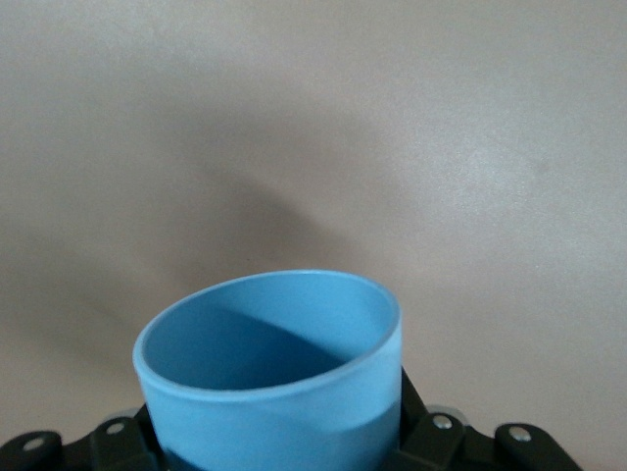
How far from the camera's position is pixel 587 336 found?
0.237 m

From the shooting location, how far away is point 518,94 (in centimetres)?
20.6

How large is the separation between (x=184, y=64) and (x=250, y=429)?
0.208 meters

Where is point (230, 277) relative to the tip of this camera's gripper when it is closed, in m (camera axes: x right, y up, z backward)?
(-0.046, 0.033, -0.089)

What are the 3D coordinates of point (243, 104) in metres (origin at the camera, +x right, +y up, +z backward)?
(-0.043, 0.078, -0.223)

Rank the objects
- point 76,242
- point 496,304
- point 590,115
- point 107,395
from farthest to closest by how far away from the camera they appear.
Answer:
1. point 107,395
2. point 76,242
3. point 496,304
4. point 590,115

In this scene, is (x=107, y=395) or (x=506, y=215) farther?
(x=107, y=395)

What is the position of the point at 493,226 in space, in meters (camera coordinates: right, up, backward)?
(0.106, 0.007, -0.226)

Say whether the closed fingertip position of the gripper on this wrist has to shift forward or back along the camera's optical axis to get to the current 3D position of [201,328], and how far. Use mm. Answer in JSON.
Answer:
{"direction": "back", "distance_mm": 26}

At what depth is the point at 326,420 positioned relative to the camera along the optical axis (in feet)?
0.287

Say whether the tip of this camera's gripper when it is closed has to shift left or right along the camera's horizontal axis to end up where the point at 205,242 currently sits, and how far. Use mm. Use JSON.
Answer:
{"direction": "left", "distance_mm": 62}

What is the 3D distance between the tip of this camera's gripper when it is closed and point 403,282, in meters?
0.106

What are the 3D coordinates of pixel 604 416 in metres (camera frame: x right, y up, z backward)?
(0.192, -0.119, -0.250)

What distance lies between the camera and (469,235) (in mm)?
229

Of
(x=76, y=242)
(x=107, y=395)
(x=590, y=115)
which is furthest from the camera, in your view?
(x=107, y=395)

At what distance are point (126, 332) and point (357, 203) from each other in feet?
0.623

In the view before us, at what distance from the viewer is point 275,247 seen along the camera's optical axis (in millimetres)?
244

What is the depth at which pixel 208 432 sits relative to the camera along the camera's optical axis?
86 mm

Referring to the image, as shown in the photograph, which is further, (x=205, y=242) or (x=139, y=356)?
(x=205, y=242)

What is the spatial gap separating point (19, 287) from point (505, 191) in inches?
13.28

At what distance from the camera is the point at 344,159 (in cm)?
22.5

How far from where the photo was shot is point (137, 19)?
21.7 centimetres

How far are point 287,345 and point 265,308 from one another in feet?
0.060

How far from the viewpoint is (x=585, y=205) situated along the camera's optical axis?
0.217 meters

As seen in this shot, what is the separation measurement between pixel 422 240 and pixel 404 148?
57 mm

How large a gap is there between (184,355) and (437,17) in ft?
0.674

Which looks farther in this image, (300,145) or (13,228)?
(13,228)
